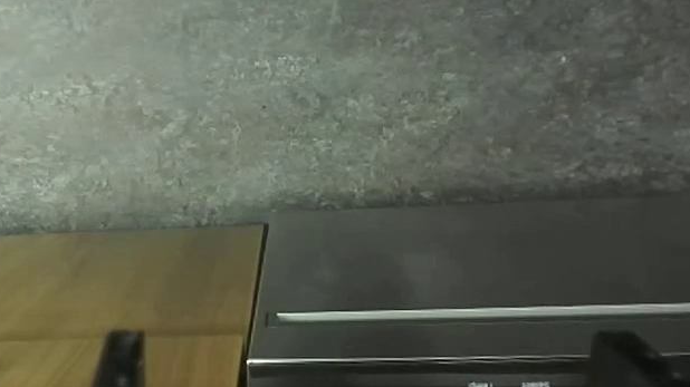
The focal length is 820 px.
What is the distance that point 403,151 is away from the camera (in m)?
1.285

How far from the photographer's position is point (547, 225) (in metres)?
0.938

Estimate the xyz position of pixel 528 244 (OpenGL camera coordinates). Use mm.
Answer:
(174, -51, -838)

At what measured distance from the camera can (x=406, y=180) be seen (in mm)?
1291

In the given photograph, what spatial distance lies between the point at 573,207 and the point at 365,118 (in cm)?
35.2

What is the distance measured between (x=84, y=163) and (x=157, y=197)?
5.15 inches

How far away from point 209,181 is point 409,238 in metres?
0.470

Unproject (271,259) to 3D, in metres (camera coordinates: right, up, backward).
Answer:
(-0.072, -0.065, -0.805)

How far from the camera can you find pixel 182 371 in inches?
20.84

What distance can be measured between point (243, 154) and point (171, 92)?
0.148 meters

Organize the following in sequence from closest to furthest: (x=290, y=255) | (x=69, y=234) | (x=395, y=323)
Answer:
1. (x=395, y=323)
2. (x=290, y=255)
3. (x=69, y=234)

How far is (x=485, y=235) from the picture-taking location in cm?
88.9

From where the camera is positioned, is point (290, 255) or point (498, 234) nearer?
point (290, 255)

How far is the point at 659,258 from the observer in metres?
0.756

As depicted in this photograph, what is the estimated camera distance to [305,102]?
1.269m

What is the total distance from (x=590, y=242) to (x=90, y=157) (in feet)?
2.527

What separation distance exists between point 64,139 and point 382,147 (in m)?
0.499

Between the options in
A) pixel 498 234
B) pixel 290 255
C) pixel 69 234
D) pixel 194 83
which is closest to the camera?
pixel 290 255

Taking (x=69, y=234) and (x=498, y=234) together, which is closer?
(x=498, y=234)

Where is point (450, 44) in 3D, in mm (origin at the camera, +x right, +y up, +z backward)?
(148, 217, -1268)

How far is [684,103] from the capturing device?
1.295m

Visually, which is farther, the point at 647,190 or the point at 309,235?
the point at 647,190

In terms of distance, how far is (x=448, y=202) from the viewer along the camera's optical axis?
129.5 centimetres
